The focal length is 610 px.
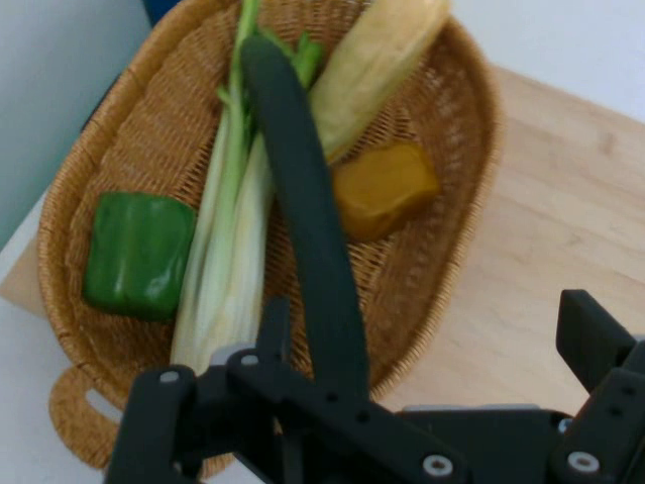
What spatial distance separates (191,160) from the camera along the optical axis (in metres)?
0.481

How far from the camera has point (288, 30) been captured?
0.498m

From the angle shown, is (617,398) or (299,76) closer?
(617,398)

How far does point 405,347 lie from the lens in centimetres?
37.3

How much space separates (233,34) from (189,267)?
0.199 m

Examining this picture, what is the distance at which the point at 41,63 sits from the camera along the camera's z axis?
58.3 cm

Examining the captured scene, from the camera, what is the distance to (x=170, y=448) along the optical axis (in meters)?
0.105

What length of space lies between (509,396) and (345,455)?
0.357m

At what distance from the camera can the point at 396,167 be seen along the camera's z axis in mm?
431

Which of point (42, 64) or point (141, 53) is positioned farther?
point (42, 64)

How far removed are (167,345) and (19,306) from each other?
0.361 feet

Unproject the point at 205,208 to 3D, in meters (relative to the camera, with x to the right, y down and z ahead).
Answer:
(-0.084, -0.024, 0.439)

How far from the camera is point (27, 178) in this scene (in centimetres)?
61.1

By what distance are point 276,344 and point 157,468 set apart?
0.049m

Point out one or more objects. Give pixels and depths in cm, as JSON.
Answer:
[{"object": "chunk", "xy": [385, 187], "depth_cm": 42.4}, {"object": "pepper", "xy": [138, 255], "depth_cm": 38.8}, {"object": "leek", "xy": [226, 273], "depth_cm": 40.4}, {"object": "cob", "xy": [372, 65], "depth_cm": 42.7}, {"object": "basket", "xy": [150, 109], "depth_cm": 45.9}, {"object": "cucumber", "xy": [307, 221], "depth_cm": 36.9}]

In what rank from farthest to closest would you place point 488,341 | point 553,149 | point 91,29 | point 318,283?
point 91,29, point 553,149, point 488,341, point 318,283

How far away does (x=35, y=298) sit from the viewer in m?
0.441

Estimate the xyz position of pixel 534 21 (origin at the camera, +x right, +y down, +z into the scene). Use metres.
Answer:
(0.191, -0.199, 0.555)
